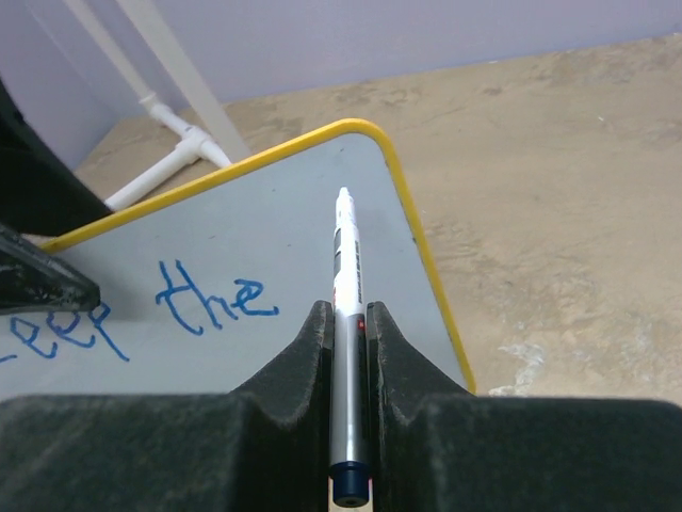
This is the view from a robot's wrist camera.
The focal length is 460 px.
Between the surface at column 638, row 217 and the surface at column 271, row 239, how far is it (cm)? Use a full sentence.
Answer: The actual distance between the surface at column 271, row 239 and the surface at column 638, row 217 is close to 31.6 cm.
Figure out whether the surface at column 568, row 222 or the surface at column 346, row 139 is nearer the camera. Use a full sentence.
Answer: Depth-wise, of the surface at column 346, row 139 and the surface at column 568, row 222, the nearer is the surface at column 346, row 139.
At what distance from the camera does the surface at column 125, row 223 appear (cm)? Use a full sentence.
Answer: The camera is separated from the surface at column 125, row 223 by 23.3 cm.
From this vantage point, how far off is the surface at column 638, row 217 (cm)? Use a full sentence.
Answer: As far as I can tell, the surface at column 638, row 217 is 37.7 cm from the camera.
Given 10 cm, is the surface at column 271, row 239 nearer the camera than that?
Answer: Nope.
